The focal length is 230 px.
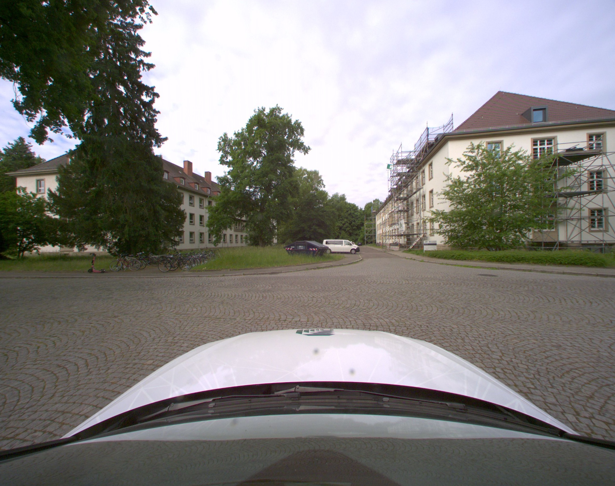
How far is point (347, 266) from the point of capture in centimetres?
1471

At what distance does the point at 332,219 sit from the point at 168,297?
5360 cm

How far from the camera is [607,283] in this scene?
25.0ft

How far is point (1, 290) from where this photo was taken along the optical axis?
8960 mm

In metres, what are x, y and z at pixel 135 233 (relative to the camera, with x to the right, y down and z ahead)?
(-14.96, -0.69, 19.56)

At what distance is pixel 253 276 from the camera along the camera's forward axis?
11669 millimetres

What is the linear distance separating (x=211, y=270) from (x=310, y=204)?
3636cm

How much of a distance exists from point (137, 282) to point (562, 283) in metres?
16.4

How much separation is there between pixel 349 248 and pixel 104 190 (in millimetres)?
25840

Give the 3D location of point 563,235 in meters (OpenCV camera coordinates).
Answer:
(23.83, -0.62, 21.76)

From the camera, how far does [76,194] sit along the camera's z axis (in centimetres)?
1958

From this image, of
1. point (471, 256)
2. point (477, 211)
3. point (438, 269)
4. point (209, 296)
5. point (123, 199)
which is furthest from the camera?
point (123, 199)

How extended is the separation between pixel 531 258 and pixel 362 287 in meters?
12.7

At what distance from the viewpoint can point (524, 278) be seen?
8.86m

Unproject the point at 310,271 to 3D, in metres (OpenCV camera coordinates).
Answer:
(-0.06, 1.63, 12.87)

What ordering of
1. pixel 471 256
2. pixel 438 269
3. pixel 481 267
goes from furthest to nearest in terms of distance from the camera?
pixel 471 256 > pixel 481 267 > pixel 438 269

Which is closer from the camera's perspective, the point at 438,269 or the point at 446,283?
the point at 446,283

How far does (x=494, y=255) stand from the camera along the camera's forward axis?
1500cm

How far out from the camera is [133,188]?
19.4 m

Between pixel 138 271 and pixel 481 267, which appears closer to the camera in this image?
pixel 481 267

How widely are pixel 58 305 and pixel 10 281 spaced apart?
32.4 ft

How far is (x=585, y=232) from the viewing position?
2142 cm

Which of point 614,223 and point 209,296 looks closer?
point 209,296
